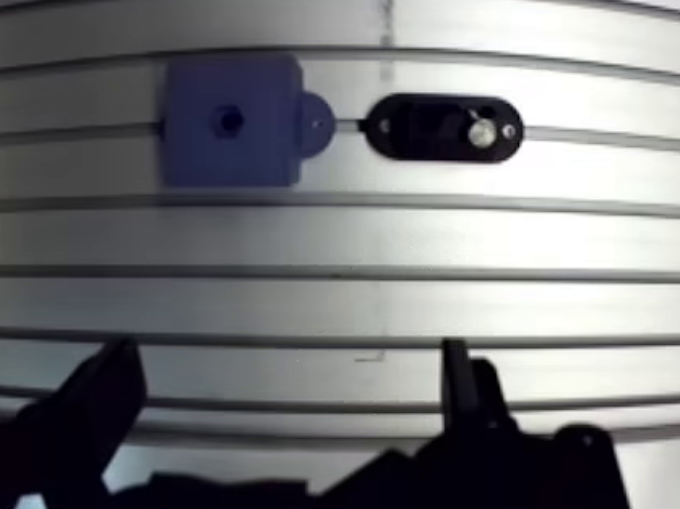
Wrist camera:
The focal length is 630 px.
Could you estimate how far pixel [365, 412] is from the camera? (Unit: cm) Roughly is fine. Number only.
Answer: 45
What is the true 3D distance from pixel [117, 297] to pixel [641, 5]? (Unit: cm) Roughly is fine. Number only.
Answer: 44
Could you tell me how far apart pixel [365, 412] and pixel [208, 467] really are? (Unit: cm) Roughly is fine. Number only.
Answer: 13
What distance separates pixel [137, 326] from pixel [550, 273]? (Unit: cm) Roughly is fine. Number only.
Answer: 30
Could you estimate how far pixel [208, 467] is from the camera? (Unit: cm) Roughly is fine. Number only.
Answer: 44
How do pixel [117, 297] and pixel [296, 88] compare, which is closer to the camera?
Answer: pixel [296, 88]
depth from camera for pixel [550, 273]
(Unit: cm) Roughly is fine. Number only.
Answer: 43
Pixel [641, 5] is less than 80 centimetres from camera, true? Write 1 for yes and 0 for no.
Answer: 1
